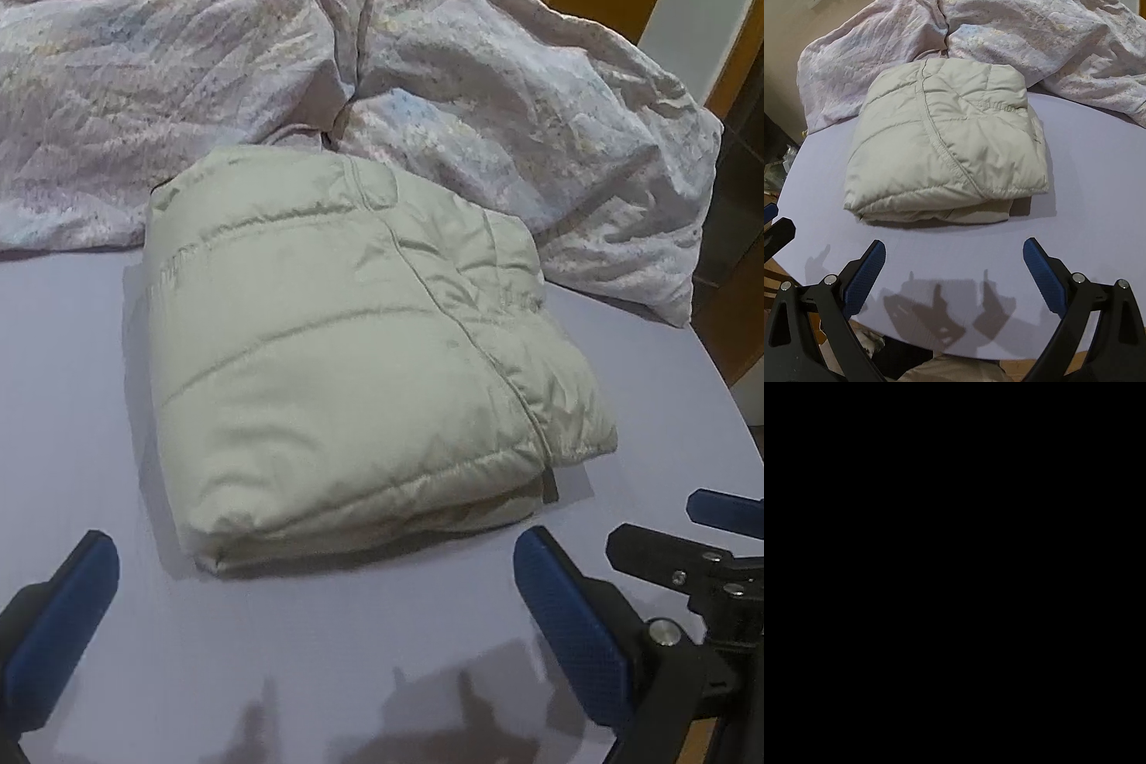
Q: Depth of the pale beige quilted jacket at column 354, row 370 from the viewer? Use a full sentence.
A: The pale beige quilted jacket at column 354, row 370 lies at roughly 24.4 centimeters from the camera.
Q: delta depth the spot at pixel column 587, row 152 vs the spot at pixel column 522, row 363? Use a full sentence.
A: Depth-wise, the spot at pixel column 587, row 152 exceeds the spot at pixel column 522, row 363 by 17.3 centimeters.
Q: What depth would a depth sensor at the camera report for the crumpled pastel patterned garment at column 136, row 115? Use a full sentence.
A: The crumpled pastel patterned garment at column 136, row 115 has a depth from the camera of 33.7 centimeters.
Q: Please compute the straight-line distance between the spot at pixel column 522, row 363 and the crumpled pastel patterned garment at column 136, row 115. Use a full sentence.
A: The vector from the spot at pixel column 522, row 363 to the crumpled pastel patterned garment at column 136, row 115 has a length of 38.3 centimeters.
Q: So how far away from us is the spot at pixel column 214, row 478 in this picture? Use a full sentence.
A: The camera is separated from the spot at pixel column 214, row 478 by 22.4 centimeters.
